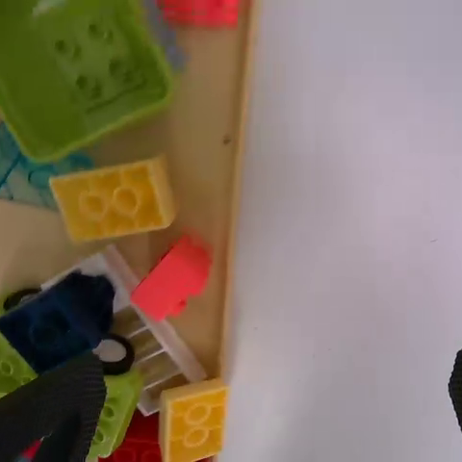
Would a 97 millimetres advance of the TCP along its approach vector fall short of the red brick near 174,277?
No.

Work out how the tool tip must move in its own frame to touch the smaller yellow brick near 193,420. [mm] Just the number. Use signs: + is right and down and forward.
(-44, 102, 64)

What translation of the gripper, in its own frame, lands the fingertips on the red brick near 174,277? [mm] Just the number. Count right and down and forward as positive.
(-48, 22, 78)

